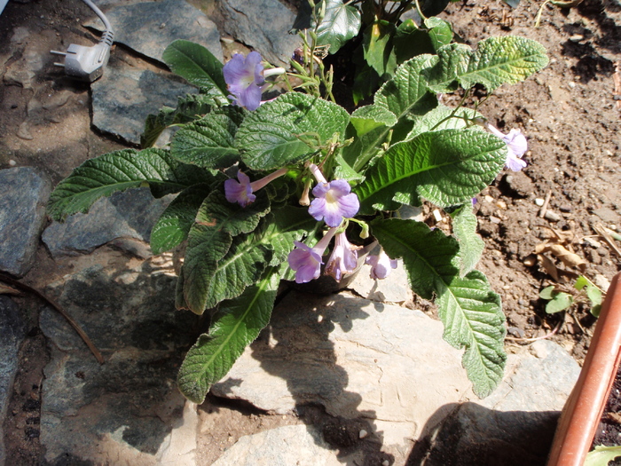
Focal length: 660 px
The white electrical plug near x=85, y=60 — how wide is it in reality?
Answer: The physical width of the white electrical plug near x=85, y=60 comes out to 0.040 m.
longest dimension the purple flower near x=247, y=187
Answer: The length of the purple flower near x=247, y=187 is about 0.047 m.
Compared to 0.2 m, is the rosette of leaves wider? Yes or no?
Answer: Yes.
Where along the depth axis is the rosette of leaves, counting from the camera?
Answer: The estimated depth of the rosette of leaves from the camera is 0.516 m.
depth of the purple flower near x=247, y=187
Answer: The distance from the camera to the purple flower near x=247, y=187 is 0.461 m.
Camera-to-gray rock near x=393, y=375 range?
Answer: The depth at the gray rock near x=393, y=375 is 0.564 m.
